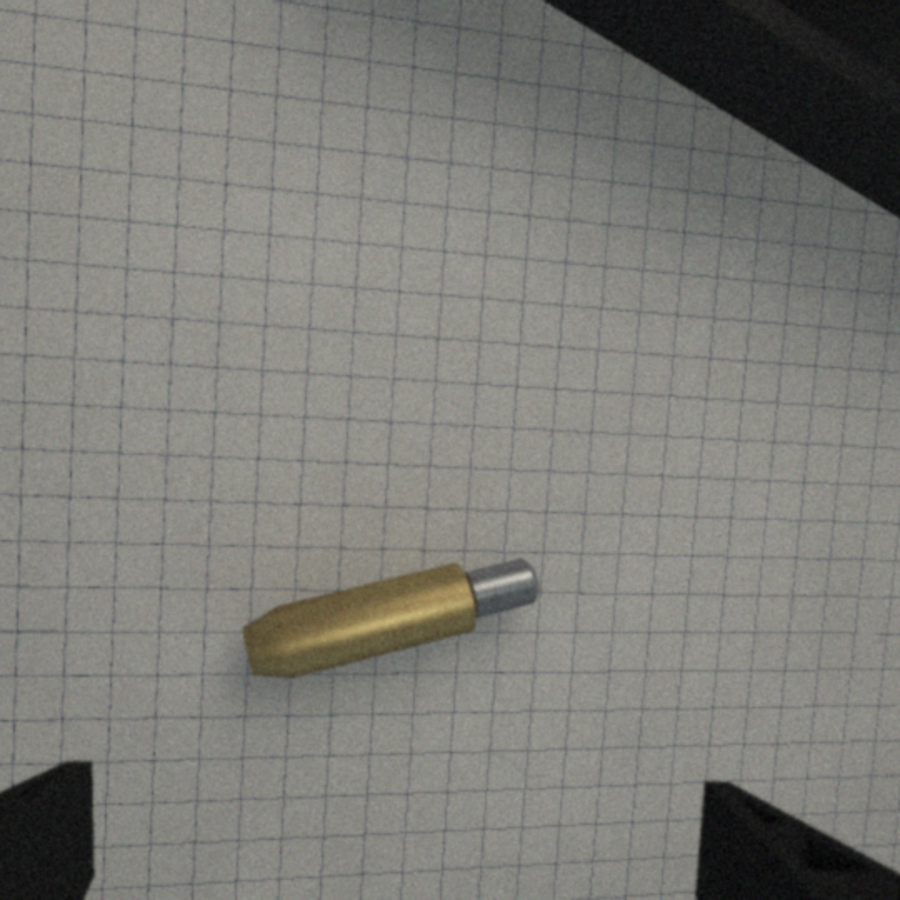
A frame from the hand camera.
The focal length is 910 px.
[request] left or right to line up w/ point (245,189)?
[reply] left
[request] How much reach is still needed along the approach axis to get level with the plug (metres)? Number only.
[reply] 0.043
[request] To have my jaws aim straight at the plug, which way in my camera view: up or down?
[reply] up
